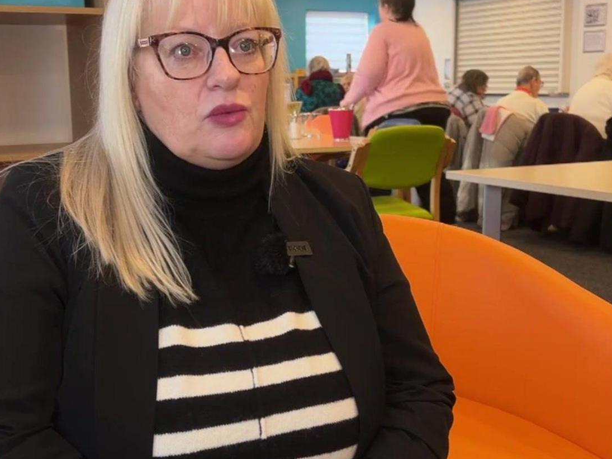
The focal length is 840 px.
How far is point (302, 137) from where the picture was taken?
363 centimetres

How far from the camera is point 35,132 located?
2338 millimetres

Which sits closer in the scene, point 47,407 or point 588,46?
point 47,407

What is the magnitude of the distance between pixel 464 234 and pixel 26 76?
134 cm

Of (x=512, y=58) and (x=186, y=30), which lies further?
(x=512, y=58)

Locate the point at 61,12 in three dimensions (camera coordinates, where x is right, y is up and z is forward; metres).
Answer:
(-0.60, 0.53, 2.03)

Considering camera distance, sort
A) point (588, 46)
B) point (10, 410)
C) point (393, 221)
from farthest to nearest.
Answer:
point (588, 46) > point (393, 221) > point (10, 410)

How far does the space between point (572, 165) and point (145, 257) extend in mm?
2186

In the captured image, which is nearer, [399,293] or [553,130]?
[399,293]

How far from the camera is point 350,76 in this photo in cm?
825

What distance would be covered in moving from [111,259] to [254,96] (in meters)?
0.28

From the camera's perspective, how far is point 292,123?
148 inches

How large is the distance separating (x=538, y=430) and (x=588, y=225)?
3.86 metres

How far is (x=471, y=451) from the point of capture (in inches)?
56.2

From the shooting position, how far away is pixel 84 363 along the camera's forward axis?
0.96 metres

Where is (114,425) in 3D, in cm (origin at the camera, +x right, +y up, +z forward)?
(-22, -22, 93)

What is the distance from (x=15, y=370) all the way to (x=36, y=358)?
1.1 inches

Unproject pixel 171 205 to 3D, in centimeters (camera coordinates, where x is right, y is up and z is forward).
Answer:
(-17, 3, 107)

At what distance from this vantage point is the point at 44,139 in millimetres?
2352

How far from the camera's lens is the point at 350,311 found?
110 centimetres

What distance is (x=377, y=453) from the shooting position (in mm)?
1068

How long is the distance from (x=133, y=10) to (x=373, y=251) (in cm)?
46

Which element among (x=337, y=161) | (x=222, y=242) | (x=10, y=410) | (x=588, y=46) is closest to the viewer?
(x=10, y=410)
